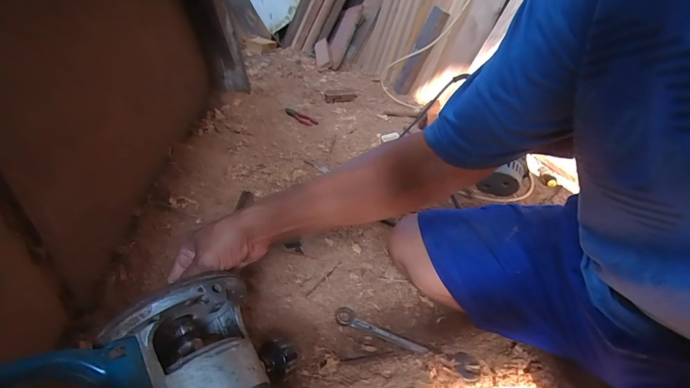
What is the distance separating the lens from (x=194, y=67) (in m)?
1.115

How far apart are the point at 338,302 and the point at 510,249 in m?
0.312

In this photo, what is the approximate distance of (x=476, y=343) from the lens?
1.844ft

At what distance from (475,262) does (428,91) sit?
1074 millimetres

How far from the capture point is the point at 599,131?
0.247m

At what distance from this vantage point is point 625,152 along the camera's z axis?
0.762 ft

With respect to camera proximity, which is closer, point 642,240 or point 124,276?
point 642,240

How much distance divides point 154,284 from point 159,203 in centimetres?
23.2

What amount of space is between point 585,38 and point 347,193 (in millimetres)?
249

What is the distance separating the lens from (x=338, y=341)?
569mm

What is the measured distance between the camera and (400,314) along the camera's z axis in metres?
0.608

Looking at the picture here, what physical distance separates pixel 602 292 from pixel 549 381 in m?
0.211

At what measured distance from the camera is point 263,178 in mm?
957

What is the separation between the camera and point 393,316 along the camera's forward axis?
1.988 ft

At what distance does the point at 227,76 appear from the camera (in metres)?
1.327

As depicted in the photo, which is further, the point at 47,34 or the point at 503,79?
the point at 47,34

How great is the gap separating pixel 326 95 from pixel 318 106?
0.095 metres

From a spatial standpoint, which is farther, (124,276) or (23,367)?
(124,276)

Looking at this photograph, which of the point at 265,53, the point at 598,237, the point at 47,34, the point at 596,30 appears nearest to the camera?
the point at 596,30

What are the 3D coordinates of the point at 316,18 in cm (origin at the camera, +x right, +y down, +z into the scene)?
(-18.8, -116.6, 222.9)

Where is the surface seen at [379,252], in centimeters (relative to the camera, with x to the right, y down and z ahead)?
(7.5, 12.6, 72.3)

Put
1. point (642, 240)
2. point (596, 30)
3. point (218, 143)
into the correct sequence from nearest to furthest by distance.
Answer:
1. point (596, 30)
2. point (642, 240)
3. point (218, 143)

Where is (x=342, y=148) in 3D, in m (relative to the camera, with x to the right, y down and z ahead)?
(-0.007, -0.153, 1.132)
